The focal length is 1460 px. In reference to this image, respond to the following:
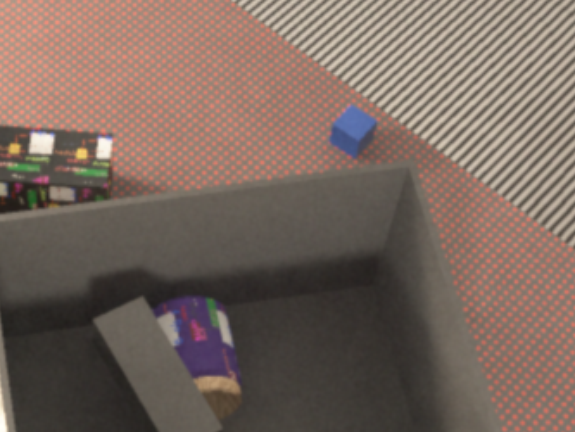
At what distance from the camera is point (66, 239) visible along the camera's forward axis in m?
1.317

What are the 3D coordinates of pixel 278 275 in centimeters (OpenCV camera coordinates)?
(-0.9, 6.0, 146.4)

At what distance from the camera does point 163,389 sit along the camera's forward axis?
130.0 cm

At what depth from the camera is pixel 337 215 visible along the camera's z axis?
1389 millimetres

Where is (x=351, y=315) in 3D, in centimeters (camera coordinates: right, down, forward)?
(6.5, 10.2, 150.3)

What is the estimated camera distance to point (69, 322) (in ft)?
4.757

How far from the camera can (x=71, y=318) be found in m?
1.445

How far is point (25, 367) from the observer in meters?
1.432

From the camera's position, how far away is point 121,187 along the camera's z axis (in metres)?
1.565

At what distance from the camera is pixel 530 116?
101.34 inches

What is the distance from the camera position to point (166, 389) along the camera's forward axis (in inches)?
51.18

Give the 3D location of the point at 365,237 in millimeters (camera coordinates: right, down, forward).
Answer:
(76, 21, 1437)
